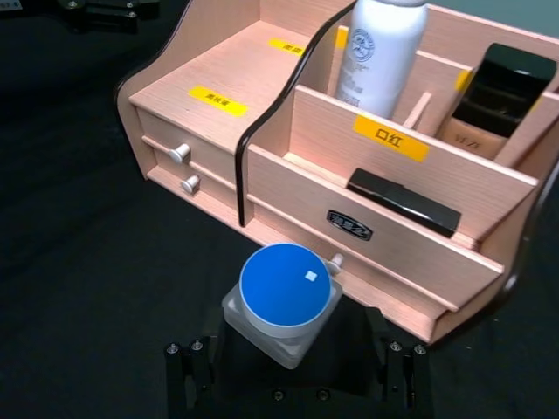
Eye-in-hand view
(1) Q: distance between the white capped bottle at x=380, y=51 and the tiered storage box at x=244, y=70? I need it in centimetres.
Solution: Roughly 12.7 centimetres
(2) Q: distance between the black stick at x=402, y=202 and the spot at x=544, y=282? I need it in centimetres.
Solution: Roughly 14.5 centimetres
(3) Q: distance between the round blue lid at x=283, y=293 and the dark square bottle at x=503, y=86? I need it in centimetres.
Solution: Roughly 17.2 centimetres
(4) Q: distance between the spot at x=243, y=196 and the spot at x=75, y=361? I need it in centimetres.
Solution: Roughly 15.3 centimetres
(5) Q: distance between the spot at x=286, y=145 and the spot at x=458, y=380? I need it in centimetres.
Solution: Roughly 20.2 centimetres
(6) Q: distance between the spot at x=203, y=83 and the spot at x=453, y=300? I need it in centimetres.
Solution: Roughly 23.6 centimetres
